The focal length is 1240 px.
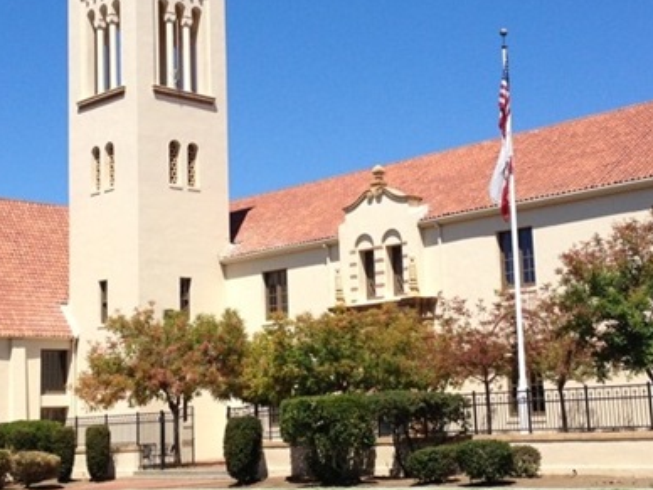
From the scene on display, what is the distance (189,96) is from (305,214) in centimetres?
618

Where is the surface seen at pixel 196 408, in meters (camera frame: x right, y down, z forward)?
(-4.59, 5.74, 43.77)

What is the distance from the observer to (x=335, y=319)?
3232cm

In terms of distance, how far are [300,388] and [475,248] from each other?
8851mm

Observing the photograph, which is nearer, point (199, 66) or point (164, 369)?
point (164, 369)

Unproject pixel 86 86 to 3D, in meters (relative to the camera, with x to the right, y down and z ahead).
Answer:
(-9.11, -6.01, 47.04)

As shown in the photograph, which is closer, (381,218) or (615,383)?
(615,383)

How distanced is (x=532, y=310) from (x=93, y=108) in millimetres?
20811

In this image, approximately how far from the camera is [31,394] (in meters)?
45.3

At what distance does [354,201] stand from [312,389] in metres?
12.0

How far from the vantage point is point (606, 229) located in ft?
114

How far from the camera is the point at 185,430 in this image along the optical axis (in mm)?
43084

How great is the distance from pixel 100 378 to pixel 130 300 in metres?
4.78

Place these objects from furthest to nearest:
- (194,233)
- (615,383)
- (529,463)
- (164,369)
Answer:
1. (194,233)
2. (164,369)
3. (615,383)
4. (529,463)

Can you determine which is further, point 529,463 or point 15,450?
point 15,450

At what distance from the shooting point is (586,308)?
28.6m

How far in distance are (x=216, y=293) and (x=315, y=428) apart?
19.1 m

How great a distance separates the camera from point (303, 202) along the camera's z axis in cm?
4719

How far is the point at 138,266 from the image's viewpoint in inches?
1719

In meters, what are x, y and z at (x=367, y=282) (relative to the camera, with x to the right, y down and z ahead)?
(1.36, 1.22, 41.15)

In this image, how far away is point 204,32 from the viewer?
47.3 meters

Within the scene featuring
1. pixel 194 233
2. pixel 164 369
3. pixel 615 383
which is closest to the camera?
pixel 615 383

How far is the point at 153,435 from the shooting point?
1649 inches
